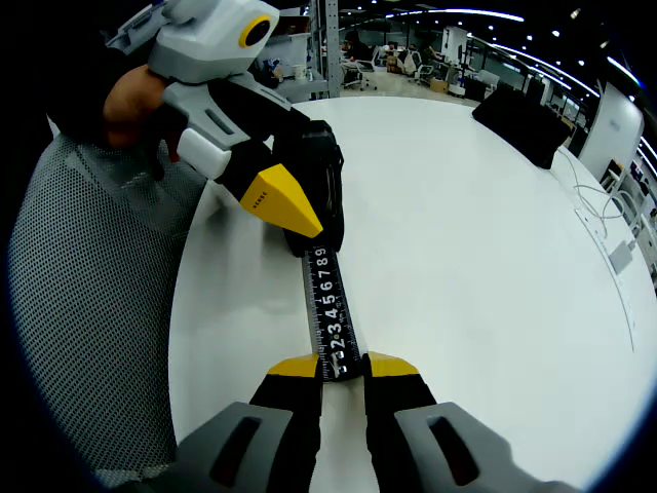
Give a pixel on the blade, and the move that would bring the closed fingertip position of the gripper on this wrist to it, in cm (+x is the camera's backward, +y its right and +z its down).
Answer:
[326,294], offset (-1.0, -1.0, -3.5)

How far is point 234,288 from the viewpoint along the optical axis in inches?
6.16

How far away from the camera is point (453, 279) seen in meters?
0.152

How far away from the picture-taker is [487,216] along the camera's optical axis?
19.0 centimetres

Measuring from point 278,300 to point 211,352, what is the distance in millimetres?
66

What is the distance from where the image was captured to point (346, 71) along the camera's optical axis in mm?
2662

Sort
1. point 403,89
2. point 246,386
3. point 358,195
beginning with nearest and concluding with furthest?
point 246,386 < point 358,195 < point 403,89

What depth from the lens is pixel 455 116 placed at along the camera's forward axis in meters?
0.374

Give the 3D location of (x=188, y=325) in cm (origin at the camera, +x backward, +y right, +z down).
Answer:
(-13.7, -11.8, 5.8)

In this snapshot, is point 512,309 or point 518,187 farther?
point 518,187

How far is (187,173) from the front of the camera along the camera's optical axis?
0.738 ft

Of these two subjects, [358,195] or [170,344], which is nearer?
[170,344]

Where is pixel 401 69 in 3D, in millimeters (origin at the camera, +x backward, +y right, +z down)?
(-3349, 1428, -3980)

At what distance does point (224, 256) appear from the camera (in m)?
0.174

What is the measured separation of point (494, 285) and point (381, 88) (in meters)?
3.943

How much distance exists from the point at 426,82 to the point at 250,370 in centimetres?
515.1

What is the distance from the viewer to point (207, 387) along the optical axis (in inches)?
4.34

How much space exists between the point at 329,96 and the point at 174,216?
0.863 metres
